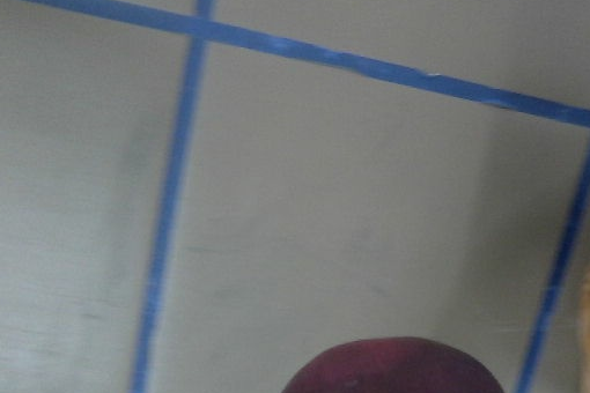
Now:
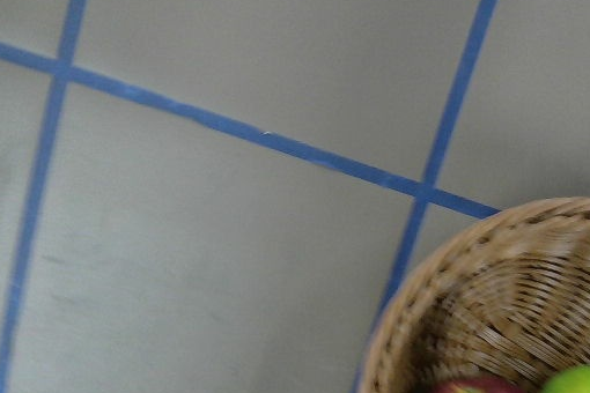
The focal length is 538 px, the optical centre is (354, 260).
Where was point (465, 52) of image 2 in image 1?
out of view
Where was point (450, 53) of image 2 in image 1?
out of view
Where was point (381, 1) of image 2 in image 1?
out of view
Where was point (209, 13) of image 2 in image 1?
out of view
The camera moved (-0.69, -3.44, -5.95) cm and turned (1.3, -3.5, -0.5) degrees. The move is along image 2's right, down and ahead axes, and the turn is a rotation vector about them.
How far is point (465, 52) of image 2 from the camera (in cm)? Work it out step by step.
Same point in image 1: out of view, so can't triangulate
Depth ≈ 33.3 cm
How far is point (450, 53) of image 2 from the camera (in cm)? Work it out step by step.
Same point in image 1: out of view, so can't triangulate
Depth ≈ 33.3 cm
